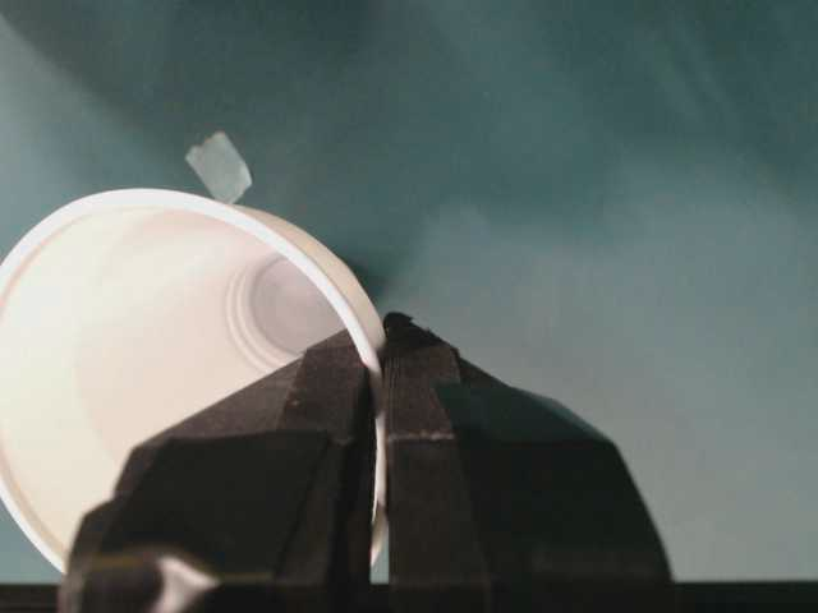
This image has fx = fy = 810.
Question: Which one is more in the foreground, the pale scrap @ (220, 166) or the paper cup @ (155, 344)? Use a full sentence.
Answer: Of the pale scrap @ (220, 166) and the paper cup @ (155, 344), the camera is closer to the paper cup.

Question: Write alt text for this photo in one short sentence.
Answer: A dark gripper at the rim of a white cup, seen from above on a blue-green surface.

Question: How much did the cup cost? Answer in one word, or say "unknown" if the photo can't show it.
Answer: Unknown

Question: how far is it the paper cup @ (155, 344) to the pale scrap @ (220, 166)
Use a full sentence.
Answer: The distance of the paper cup @ (155, 344) from the pale scrap @ (220, 166) is about 0.058 metres.

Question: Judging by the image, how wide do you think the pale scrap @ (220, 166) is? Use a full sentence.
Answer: Edge to edge, the pale scrap @ (220, 166) spans 0.016 metres.

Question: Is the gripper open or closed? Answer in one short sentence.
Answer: The gripper is nearly closed, with its fingers on either side of the cup's rim.

